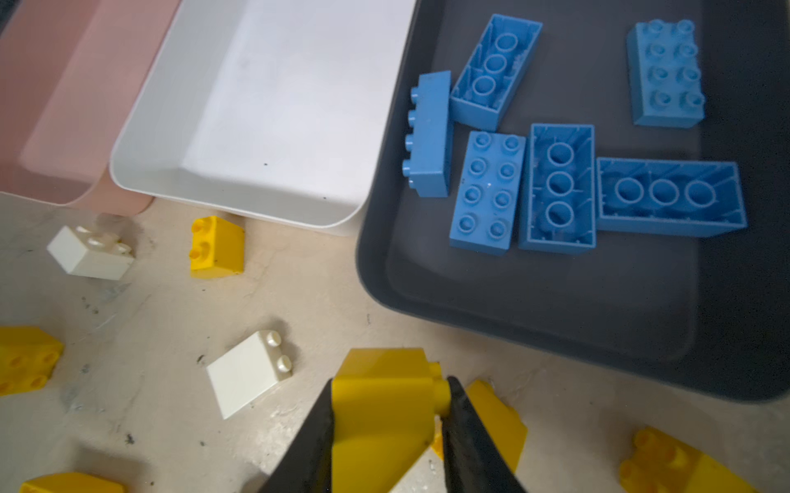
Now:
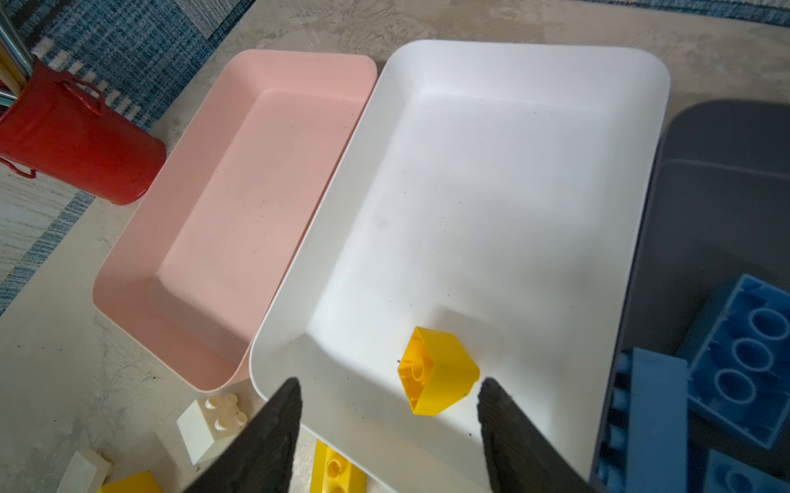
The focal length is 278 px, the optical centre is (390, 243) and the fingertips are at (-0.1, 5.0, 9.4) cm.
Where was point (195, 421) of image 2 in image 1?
[68, 242]
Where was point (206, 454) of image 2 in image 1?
[80, 261]
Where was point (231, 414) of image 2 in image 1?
[111, 242]
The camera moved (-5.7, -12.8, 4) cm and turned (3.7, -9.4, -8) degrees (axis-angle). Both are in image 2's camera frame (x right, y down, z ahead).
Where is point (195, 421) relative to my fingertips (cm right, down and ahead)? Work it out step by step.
In image 1: (68, 242)
Lens distortion: small
Without the rotation = (68, 242) rotated by (-3.7, 9.4, 8) degrees = (160, 224)
Disparity in y = 224 - 421 = -197 px
Pixels from centre = 224 - 243 = -19 px
Depth = (focal length × move down - pixels from centre × move ahead) / disparity = (278 × (-12.8) - (-19) × 4) / (-197) = (-3558.4 - (-76)) / (-197) = -3482.4 / (-197) = 17.7 cm
Right of the camera ≈ -12.5 cm
Down from the camera ≈ 10.7 cm
From the fingertips = (right, down, depth) - fingertips = (-12.5, 10.7, 17.7) - (-0.1, 5.0, 9.4) = (-12.4, 5.7, 8.3) cm
If I closed now, would that point be between the fingertips? no
